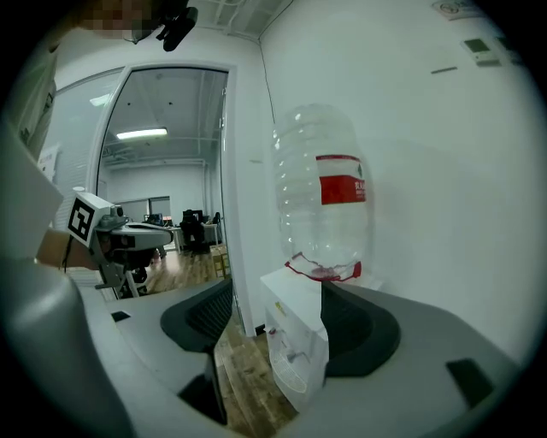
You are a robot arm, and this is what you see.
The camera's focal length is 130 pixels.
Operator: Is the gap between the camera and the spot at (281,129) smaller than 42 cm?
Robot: Yes
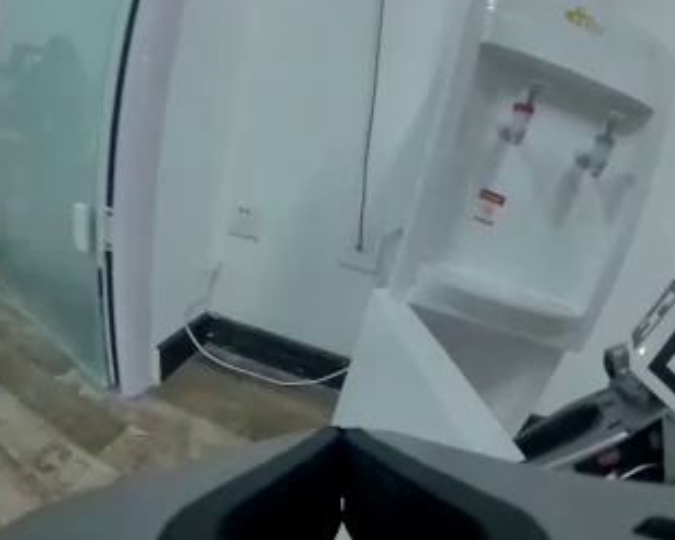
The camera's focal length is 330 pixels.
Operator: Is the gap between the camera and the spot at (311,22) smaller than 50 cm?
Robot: No
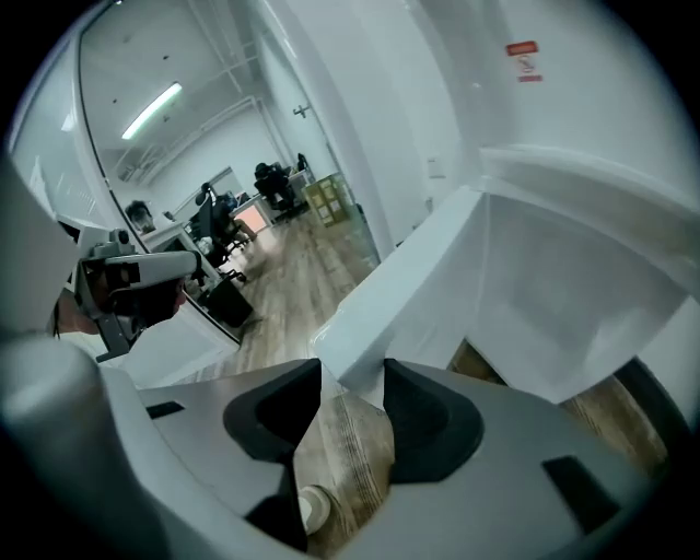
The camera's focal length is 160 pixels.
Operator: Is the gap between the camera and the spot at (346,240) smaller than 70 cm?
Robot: No
